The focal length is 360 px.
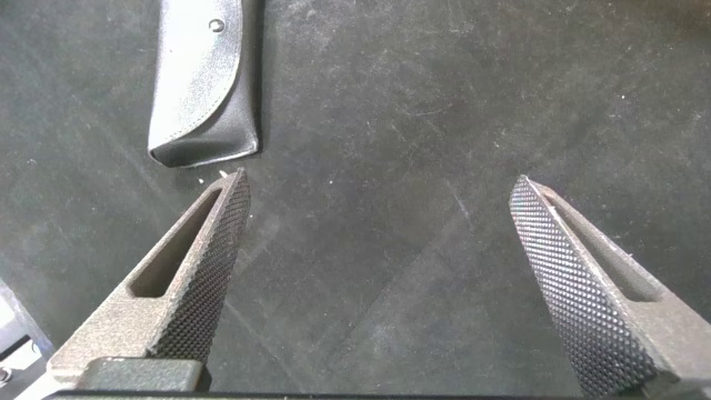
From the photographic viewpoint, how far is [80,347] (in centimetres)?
7.3

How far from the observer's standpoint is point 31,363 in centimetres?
33.0

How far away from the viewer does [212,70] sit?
0.239 m

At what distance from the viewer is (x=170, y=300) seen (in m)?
0.084

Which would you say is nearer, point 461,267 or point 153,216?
point 461,267

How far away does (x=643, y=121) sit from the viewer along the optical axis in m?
0.206

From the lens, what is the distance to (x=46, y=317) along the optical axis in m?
0.280

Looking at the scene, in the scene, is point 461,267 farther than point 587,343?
Yes

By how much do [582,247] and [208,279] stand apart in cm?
9.7

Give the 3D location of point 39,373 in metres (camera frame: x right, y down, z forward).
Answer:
(-0.286, 0.155, 0.326)

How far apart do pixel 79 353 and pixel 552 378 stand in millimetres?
219

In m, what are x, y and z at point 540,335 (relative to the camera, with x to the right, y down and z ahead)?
(0.106, 0.074, 0.203)

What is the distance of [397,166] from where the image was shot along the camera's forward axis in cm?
23.3

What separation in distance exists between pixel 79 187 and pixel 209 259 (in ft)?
0.851

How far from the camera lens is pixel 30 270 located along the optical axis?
0.287 m

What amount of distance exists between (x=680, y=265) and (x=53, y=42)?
0.488 meters

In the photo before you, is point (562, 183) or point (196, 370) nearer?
point (196, 370)

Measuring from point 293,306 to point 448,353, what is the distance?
0.328 ft

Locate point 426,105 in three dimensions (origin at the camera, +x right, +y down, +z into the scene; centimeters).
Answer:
(4.8, -6.4, 23.4)

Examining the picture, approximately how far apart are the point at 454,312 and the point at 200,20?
9.91 inches

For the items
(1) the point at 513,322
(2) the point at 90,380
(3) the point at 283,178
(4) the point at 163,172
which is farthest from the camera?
(4) the point at 163,172

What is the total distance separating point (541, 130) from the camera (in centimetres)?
21.7

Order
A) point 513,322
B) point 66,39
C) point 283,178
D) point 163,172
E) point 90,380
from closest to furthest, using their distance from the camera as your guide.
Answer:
point 90,380 < point 513,322 < point 283,178 < point 163,172 < point 66,39
